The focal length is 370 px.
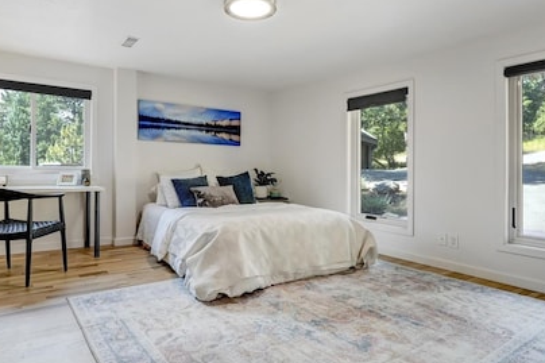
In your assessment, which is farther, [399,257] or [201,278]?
[399,257]

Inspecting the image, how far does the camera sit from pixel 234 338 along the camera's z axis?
85.1 inches

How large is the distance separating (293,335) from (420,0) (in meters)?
2.49

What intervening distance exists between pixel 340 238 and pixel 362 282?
18.6 inches

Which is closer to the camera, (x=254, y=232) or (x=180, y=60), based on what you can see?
(x=254, y=232)

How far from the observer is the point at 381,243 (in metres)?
4.51

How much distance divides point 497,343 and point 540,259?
4.77ft

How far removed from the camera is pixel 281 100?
5785 millimetres

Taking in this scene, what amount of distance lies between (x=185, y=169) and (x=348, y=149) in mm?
2232

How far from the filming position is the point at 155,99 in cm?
478

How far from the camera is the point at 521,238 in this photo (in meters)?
3.50

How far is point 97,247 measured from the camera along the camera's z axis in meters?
3.87

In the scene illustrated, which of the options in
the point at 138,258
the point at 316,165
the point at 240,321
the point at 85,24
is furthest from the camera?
the point at 316,165

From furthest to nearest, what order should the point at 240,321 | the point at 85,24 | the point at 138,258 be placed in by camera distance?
the point at 138,258
the point at 85,24
the point at 240,321

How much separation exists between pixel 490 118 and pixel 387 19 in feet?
4.48

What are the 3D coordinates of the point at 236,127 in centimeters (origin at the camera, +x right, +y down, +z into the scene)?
(-57, -84, 556)

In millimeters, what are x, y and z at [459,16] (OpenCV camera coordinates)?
(1502, -1346, 3070)

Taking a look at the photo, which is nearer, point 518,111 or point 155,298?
point 155,298

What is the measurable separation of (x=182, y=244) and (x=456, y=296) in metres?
2.24

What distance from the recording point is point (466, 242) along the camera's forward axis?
3.77 metres

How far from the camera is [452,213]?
12.7 ft

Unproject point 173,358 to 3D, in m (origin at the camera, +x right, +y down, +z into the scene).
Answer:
(-0.52, 0.91, 1.91)

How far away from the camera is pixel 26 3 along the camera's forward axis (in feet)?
8.46
